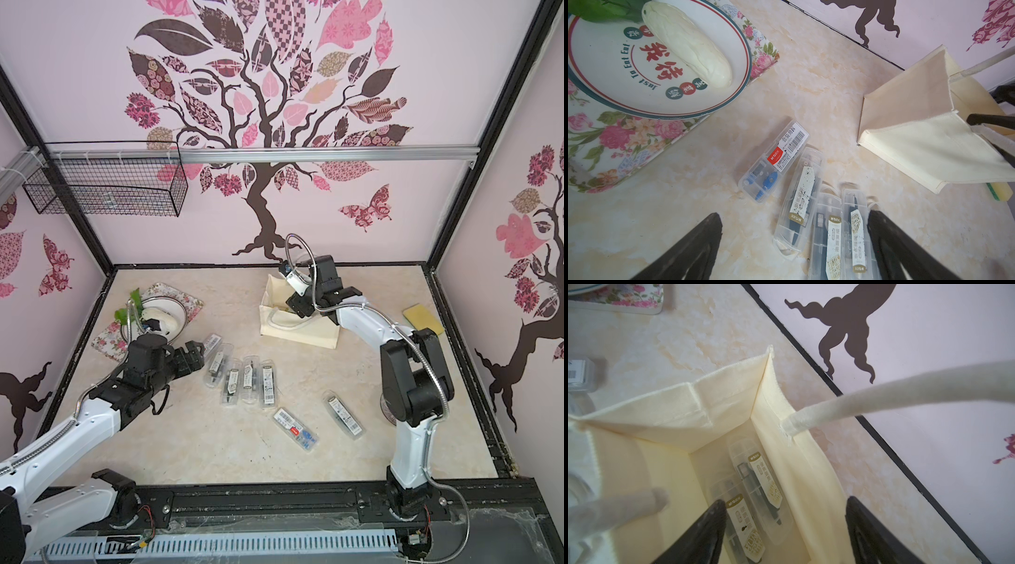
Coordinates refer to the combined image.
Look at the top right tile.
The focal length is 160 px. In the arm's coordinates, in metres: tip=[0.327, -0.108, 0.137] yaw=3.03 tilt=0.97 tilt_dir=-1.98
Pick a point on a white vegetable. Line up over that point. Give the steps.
White vegetable: at (687, 43)
Where the gripper would land: (755, 217)
Offset right in the image ≈ -0.108 m
Offset up in the image ≈ 0.174 m
Image right, in the arm's axes = (cos(yaw), sin(yaw)) = (cos(3.03), sin(3.03)) = (-0.994, 0.111)
Image up, in the arm's axes = (-sin(yaw), cos(yaw)) = (-0.111, -0.994)
Move = offset right × image right + offset up × image up = -0.108 × (-0.994, 0.111) + 0.174 × (-0.111, -0.994) = (0.088, -0.185) m
Target = tip + move = (0.327, -0.108) + (0.088, -0.185) = (0.415, -0.293) m
Distance to move = √(0.088² + (-0.185)²) = 0.205 m
Lined up before moving (within 0.02 m)? 0.205 ≥ 0.02, so no
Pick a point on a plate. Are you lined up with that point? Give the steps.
Plate: at (616, 73)
Where the gripper would land: (755, 217)
Offset right in the image ≈ -0.178 m
Offset up in the image ≈ 0.144 m
Image right, in the arm's axes = (cos(yaw), sin(yaw)) = (cos(3.03), sin(3.03)) = (-0.994, 0.111)
Image up, in the arm's axes = (-sin(yaw), cos(yaw)) = (-0.111, -0.994)
Move = offset right × image right + offset up × image up = -0.178 × (-0.994, 0.111) + 0.144 × (-0.111, -0.994) = (0.161, -0.163) m
Target = tip + move = (0.327, -0.108) + (0.161, -0.163) = (0.488, -0.271) m
Distance to move = √(0.161² + (-0.163)²) = 0.229 m
Lined up (within 0.02 m)? 0.229 ≥ 0.02, so no
